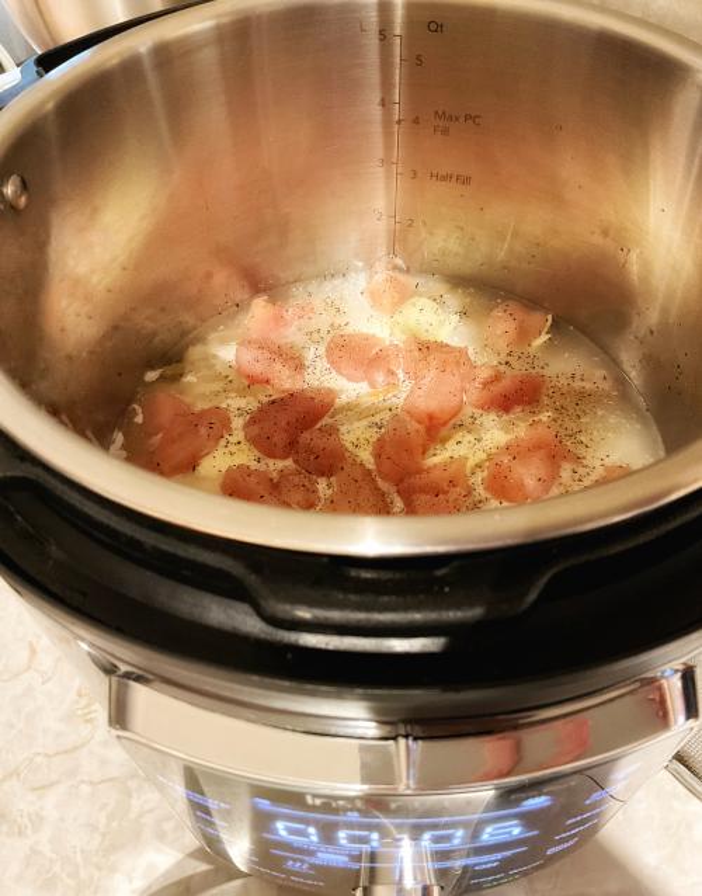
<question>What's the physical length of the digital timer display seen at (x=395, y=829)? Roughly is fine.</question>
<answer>The span of the digital timer display seen at (x=395, y=829) along its longest direction is 3 in.</answer>
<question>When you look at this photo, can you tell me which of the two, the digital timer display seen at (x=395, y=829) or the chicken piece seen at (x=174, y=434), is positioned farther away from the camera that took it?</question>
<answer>In terms of distance to the camera, between the digital timer display seen at (x=395, y=829) and the chicken piece seen at (x=174, y=434) the larger belongs to the chicken piece.</answer>
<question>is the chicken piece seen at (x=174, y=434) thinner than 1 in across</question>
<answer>no</answer>
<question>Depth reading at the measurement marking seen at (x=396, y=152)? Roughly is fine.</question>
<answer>The distance from the camera to the measurement marking seen at (x=396, y=152) is 21 in.</answer>
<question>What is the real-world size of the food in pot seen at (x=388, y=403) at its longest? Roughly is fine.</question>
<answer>The true length of the food in pot seen at (x=388, y=403), not its pixel size, is 8 in.</answer>
